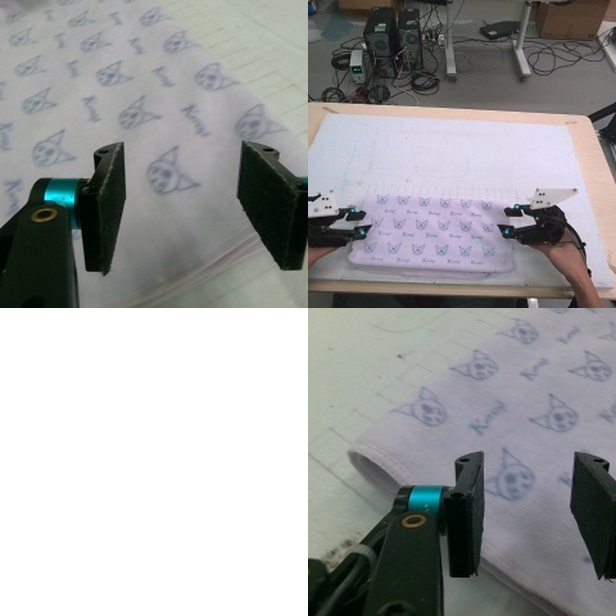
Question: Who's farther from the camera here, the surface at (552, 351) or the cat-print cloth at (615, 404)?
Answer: the surface at (552, 351)

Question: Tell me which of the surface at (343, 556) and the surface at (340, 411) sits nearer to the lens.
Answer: the surface at (343, 556)

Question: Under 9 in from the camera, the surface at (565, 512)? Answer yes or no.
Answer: yes

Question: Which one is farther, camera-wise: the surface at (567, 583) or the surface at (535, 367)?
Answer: the surface at (535, 367)

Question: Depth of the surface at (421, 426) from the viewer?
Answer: 6.4 in

